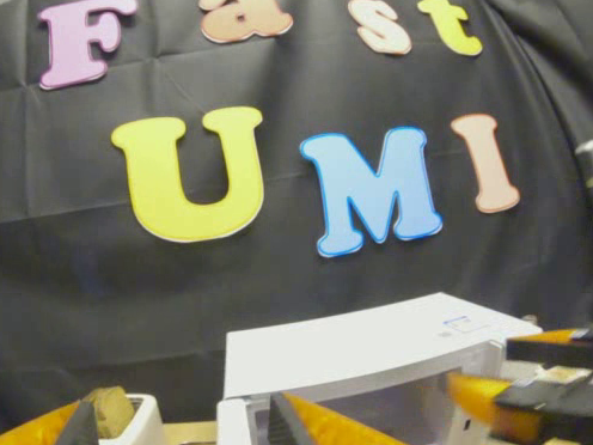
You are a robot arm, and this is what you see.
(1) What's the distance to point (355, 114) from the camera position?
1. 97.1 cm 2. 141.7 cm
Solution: 1. 97.1 cm
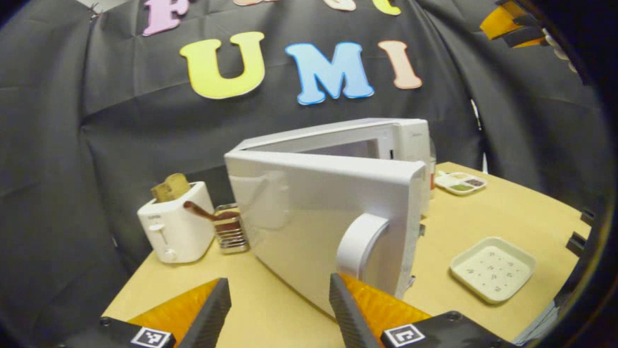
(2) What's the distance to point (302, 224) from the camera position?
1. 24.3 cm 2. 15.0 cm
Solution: 1. 24.3 cm
